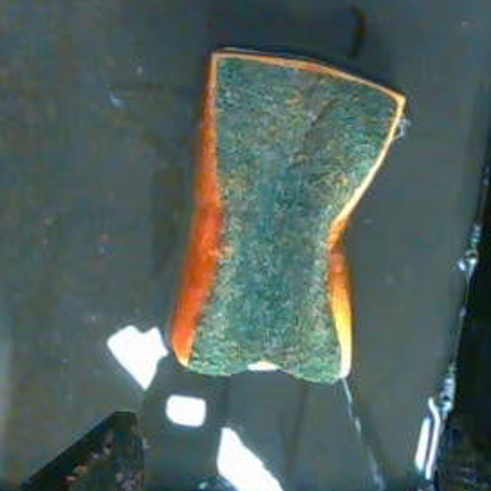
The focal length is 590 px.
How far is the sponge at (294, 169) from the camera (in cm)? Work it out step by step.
Physical size ≈ 8.6 cm
Edges: (267, 367), (310, 62)
Size in the image = √((310 − 267)² + (367 − 62)²) = 308 px
Distance = focal length × physical size / size in the image = 590 × 8.6 / 308 = 16.5 cm
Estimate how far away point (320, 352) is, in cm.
17.0
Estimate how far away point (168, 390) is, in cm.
19.9
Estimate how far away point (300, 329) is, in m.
0.168
